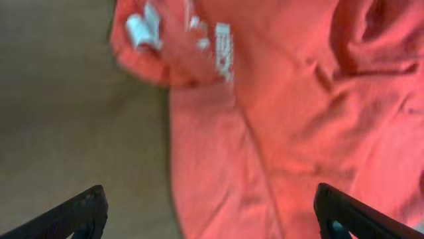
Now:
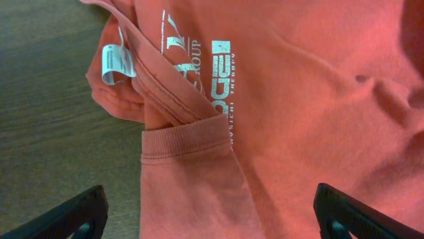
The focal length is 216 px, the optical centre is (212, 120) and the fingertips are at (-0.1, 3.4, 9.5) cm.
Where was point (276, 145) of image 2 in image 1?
[260, 103]
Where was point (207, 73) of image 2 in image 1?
[213, 47]
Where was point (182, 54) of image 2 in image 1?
[198, 31]
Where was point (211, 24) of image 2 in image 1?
[215, 8]
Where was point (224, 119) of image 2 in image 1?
[228, 84]
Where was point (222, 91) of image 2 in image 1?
[225, 62]
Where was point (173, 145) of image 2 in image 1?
[198, 102]
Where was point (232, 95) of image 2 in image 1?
[231, 65]
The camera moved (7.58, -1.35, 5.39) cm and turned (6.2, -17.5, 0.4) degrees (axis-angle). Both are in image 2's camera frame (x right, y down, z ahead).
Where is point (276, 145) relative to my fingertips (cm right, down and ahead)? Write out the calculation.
Same point in image 1: (260, 103)
Lens distortion: small
With the camera's turn undone = (260, 103) rotated by (-6.2, 17.5, -0.4) degrees = (337, 125)
Shift in x = 337 − 276 = 61 px
Pixels from centre = 337 − 212 = 125 px
Depth = (focal length × move right − pixels from centre × move ahead) / shift = (216 × 7.58 − 125 × 5.39) / 61 = (1637.28 − 673.75) / 61 = 963.53 / 61 = 15.8 cm
Right of the camera = (x − centre x) × depth / focal length = (276 − 212) × 15.8 / 216 = 4.7 cm
Down from the camera = (y − centre y) × depth / focal length = (145 − 120) × 15.8 / 216 = 1.8 cm
Offset = (right, down, depth) − fingertips = (4.7, 1.8, 15.8) − (-0.1, 3.4, 9.5) = (4.8, -1.6, 6.3) cm
Between the fingers? no
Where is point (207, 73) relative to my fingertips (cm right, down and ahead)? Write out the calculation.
Same point in image 1: (213, 47)
Lens distortion: small
With the camera's turn undone = (213, 47) rotated by (-6.2, 17.5, -0.4) degrees = (280, 69)
Shift in x = 280 − 207 = 73 px
Pixels from centre = 280 − 212 = 68 px
Depth = (focal length × move right − pixels from centre × move ahead) / shift = (216 × 7.58 − 68 × 5.39) / 73 = (1637.28 − 366.52) / 73 = 1270.76 / 73 = 17.4 cm
Right of the camera = (x − centre x) × depth / focal length = (207 − 212) × 17.4 / 216 = -0.4 cm
Down from the camera = (y − centre y) × depth / focal length = (73 − 120) × 17.4 / 216 = -3.8 cm
Offset = (right, down, depth) − fingertips = (-0.4, -3.8, 17.4) − (-0.1, 3.4, 9.5) = (-0.3, -7.2, 7.9) cm
Between the fingers? no
